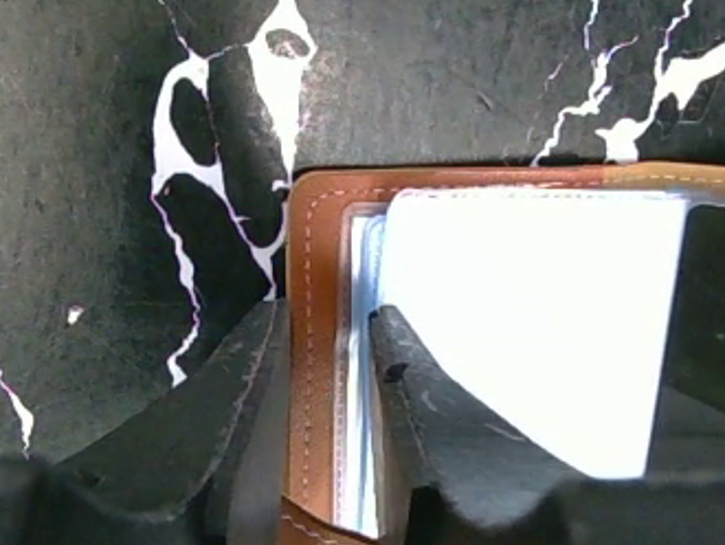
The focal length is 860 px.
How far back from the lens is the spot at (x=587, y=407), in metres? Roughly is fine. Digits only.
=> 0.17
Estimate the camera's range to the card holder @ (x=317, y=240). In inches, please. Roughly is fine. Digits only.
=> 6
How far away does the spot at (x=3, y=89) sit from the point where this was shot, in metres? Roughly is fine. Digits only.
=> 0.13
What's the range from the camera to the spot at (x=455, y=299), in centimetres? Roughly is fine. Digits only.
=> 16
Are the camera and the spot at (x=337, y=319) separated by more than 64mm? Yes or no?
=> yes
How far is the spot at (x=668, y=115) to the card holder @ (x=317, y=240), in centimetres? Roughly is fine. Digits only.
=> 7
